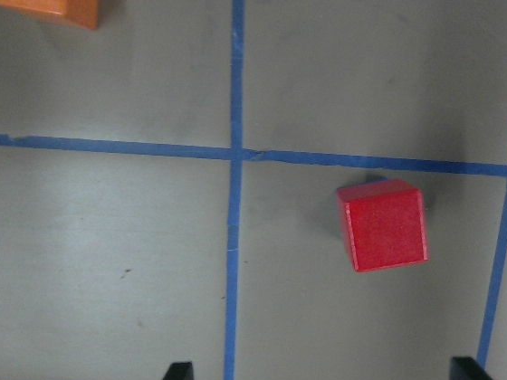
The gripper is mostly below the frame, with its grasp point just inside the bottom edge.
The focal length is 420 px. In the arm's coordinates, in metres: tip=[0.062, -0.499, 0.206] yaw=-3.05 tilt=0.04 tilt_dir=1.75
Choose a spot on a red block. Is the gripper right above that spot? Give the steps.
Red block: at (381, 212)
Spot straight below the gripper: (301, 246)
Offset right in the image ≈ 0.049 m
Offset up in the image ≈ 0.043 m
Image right, in the arm's axes = (cos(yaw), sin(yaw)) = (cos(-3.05), sin(-3.05)) = (-0.996, -0.091)
Image up, in the arm's axes = (-sin(yaw), cos(yaw)) = (0.091, -0.996)
Move = offset right × image right + offset up × image up = 0.049 × (-0.996, -0.091) + 0.043 × (0.091, -0.996) = (-0.045, -0.047) m
Target = tip + move = (0.062, -0.499) + (-0.045, -0.047) = (0.017, -0.546) m
Length of the move = √((-0.045)² + (-0.047)²) = 0.065 m
Lined up (within 0.02 m)? 0.065 ≥ 0.02, so no
